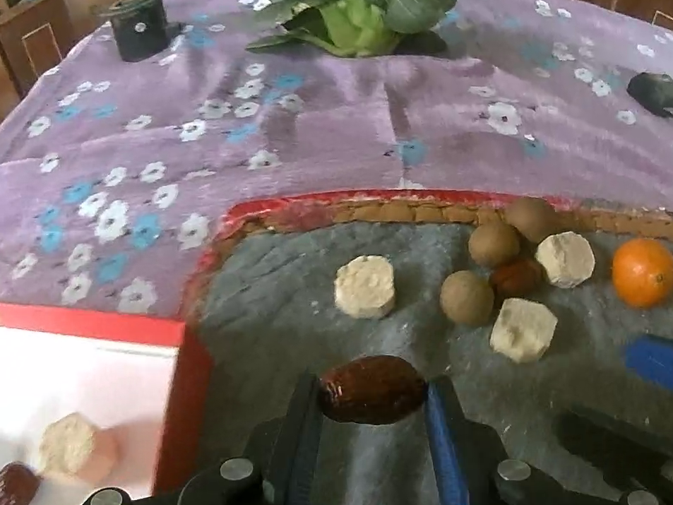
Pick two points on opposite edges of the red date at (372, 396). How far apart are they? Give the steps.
Real span ≈ 2.0 cm
Opposite edges: (372, 356), (372, 425)
Span in pixels = 425 − 356 = 69 px
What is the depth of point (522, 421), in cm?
15.9
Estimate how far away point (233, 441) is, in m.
0.15
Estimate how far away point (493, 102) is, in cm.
28.0
